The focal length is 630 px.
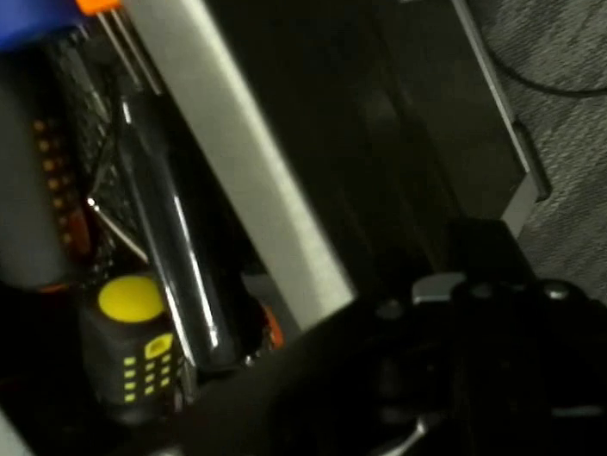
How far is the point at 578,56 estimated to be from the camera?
33.51 inches

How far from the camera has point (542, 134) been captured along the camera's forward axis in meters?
0.913

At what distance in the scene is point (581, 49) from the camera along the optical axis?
84.6cm

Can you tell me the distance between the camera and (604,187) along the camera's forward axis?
2.933 ft

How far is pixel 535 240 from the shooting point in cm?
97.7

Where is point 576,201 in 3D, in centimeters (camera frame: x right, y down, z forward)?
(41.9, -4.2, 92.2)

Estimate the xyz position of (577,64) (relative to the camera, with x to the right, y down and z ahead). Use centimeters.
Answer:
(38.8, -23.4, 85.5)

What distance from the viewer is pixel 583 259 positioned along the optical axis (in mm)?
947

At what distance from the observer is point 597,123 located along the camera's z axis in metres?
0.868

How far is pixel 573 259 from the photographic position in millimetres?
954

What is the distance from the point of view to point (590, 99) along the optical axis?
861 millimetres

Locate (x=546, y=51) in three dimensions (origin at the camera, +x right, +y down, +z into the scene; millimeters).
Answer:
(349, -255, 871)
